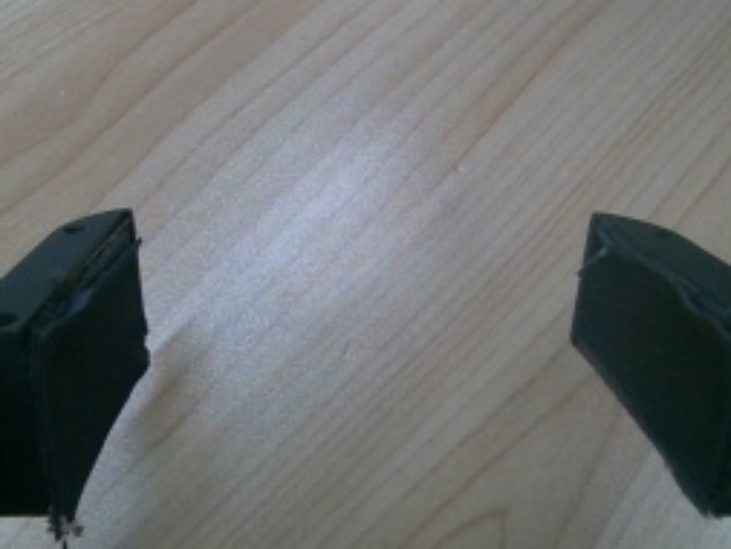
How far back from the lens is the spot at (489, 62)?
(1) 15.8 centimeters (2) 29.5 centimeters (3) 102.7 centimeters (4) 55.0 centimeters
(1) 15.8 centimeters
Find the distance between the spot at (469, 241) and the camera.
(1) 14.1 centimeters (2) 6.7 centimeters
(1) 14.1 centimeters
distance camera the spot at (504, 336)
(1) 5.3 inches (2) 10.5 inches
(1) 5.3 inches
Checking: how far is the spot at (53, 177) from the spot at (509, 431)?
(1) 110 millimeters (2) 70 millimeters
(1) 110 millimeters
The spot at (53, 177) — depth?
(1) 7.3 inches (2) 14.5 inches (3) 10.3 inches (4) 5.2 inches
(4) 5.2 inches
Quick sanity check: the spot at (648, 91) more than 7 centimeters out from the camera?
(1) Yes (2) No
(1) Yes
